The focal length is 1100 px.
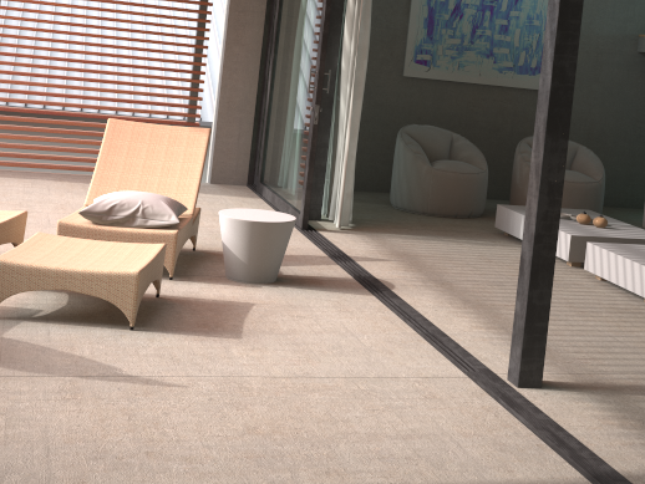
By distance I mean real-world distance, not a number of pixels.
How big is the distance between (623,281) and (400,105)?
14.8ft

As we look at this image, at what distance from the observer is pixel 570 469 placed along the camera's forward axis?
4.23 m

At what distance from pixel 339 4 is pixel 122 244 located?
3.59 metres

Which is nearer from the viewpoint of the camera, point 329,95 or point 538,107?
point 538,107

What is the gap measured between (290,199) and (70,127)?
5.33 m

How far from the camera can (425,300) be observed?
265 inches

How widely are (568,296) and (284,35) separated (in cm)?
411

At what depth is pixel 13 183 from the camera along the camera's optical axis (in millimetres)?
9923

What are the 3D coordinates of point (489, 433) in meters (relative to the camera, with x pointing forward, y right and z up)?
(4.55, 0.68, -0.76)

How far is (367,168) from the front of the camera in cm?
1146

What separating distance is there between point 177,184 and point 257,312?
1.61 meters

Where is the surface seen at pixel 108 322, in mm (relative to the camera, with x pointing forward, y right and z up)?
(5717, -1043, -382)

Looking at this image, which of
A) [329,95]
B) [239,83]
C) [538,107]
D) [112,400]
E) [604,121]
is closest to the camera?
[112,400]

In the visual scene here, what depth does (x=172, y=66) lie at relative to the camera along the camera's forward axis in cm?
1485

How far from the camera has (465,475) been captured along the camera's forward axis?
13.4ft

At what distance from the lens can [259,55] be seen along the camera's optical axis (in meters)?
11.0

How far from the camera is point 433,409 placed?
4.79m

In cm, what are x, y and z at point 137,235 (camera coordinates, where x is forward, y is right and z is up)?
(669, -108, 5)

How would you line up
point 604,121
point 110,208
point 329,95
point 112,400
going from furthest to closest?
point 604,121 → point 329,95 → point 110,208 → point 112,400

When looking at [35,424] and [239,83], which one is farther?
[239,83]

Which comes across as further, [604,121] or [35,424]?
[604,121]

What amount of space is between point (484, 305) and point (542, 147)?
1.96 m

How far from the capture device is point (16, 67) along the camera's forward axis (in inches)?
552
